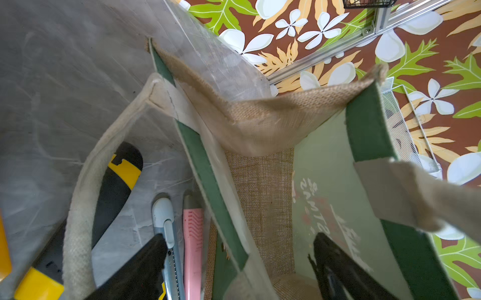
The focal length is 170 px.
What lateral offset separates the black-and-yellow tool grip located at 40,285 from the gripper's fingertips in mm? Roughly is fine.
Approximately 161 millimeters to the left.
find the forward offset of the black-and-yellow tool grip located at 40,285 from the fingertips along the tool axis
[mm] Roughly is fine.
That'd be 12 millimeters.
